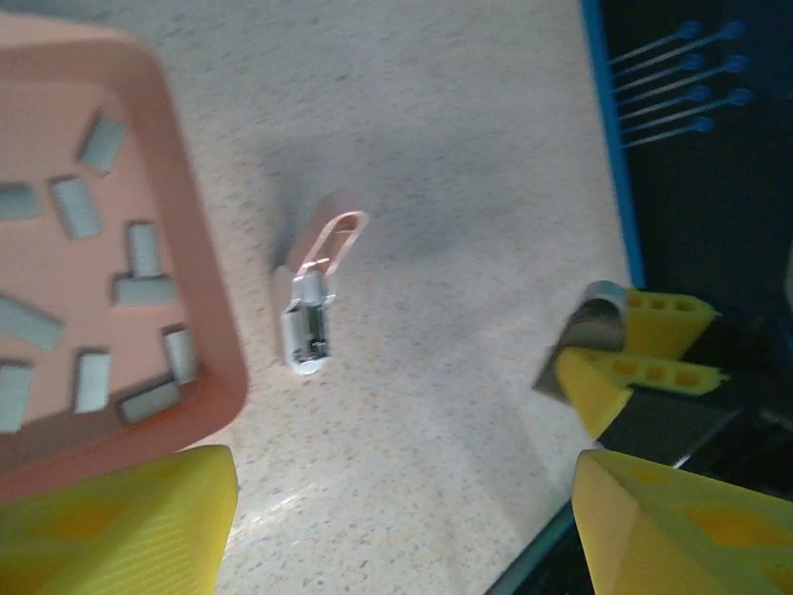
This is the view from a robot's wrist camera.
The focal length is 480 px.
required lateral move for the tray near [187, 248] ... left
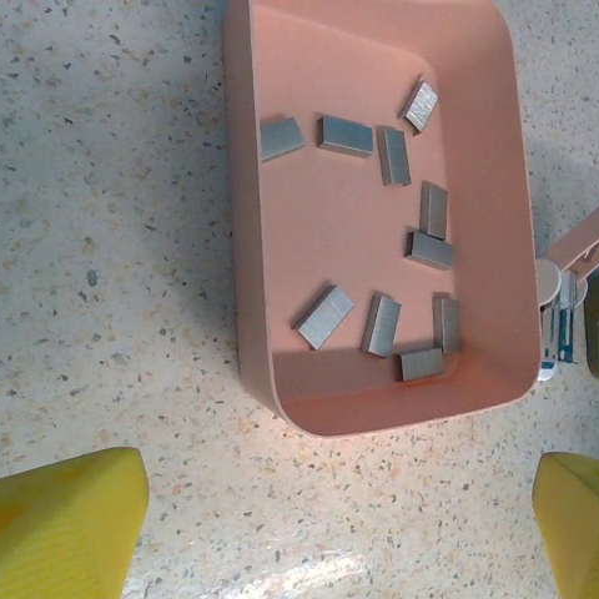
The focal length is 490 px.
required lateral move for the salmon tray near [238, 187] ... left
